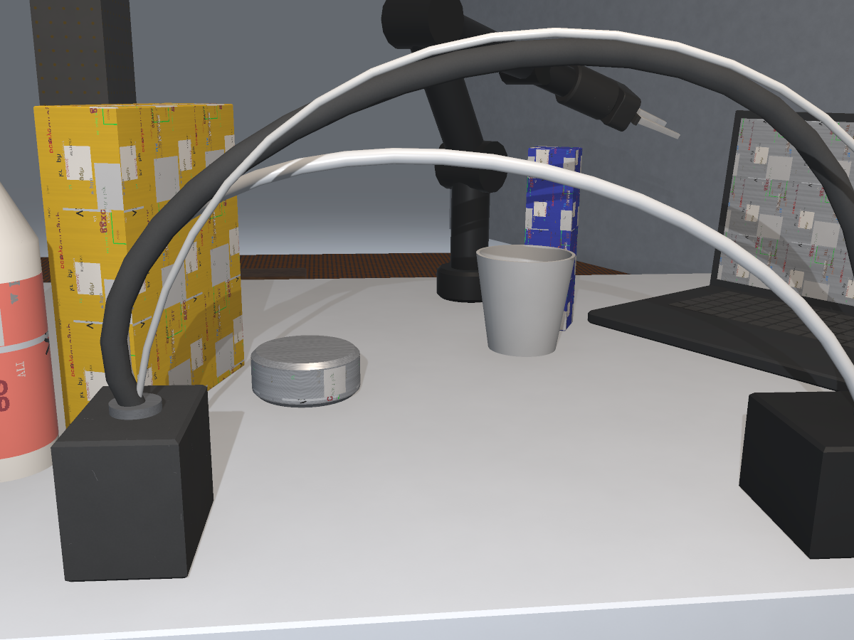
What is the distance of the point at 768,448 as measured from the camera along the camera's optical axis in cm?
49.0

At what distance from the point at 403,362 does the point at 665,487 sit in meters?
0.297

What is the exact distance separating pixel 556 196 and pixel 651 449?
1.087 ft

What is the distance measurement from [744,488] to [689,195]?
13.089 feet

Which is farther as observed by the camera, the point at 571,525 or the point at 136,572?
the point at 571,525

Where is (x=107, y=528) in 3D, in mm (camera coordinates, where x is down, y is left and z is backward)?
(99, 152, -414)

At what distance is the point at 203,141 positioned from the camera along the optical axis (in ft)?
2.139

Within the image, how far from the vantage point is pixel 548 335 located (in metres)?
0.786

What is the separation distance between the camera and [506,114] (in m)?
5.447

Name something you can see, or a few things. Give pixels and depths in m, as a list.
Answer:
- can [305, 370]: 0.644 m

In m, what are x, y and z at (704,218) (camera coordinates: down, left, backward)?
(-0.493, -1.347, -4.232)

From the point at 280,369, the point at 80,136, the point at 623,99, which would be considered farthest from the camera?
the point at 623,99

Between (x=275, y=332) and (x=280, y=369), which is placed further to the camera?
(x=275, y=332)

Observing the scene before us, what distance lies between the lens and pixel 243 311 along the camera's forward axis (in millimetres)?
935

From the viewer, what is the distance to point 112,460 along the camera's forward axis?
15.97 inches

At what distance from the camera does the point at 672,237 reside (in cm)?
442.0

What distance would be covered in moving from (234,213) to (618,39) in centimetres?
43.9

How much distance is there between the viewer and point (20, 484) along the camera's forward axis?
1.719 ft
